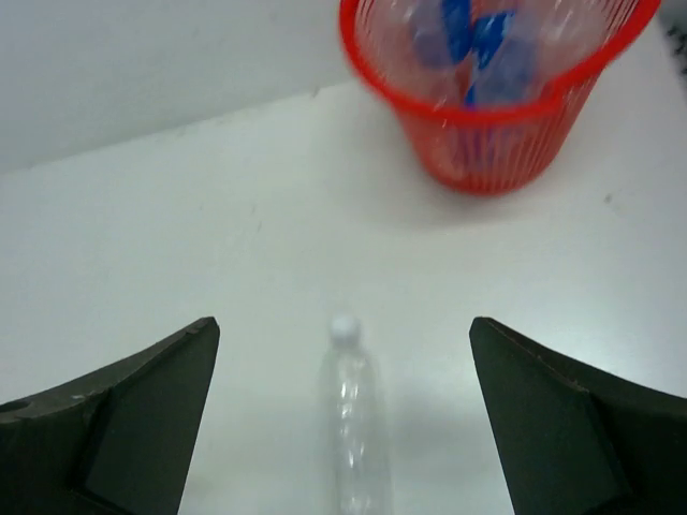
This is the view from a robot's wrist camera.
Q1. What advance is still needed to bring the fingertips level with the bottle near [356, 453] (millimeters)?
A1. Close to 65 millimeters.

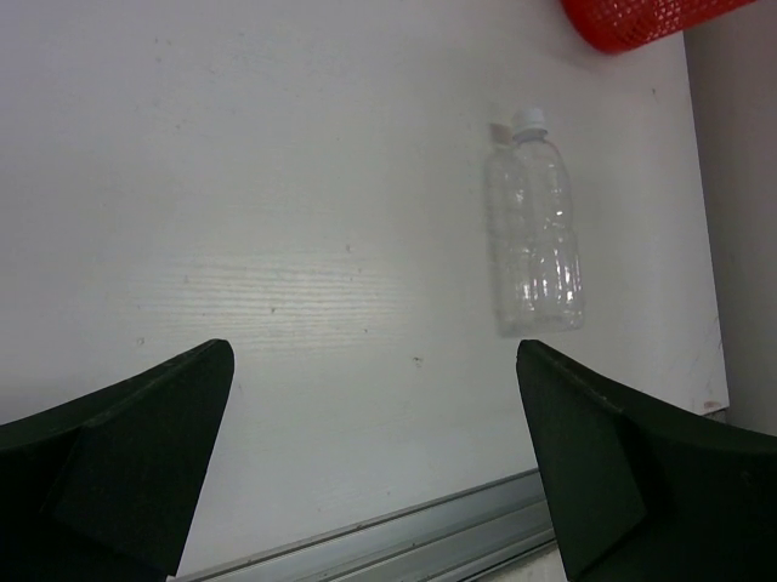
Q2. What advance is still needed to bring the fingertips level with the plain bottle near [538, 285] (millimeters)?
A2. Close to 230 millimeters.

